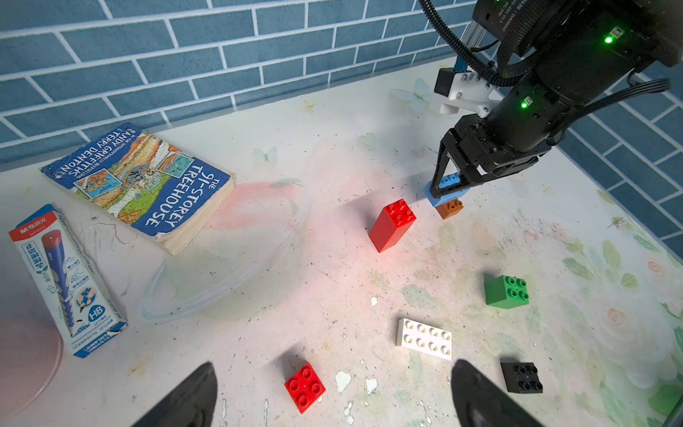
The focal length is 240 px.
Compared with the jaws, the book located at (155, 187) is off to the left.
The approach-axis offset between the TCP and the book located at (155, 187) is 25.5 centimeters.
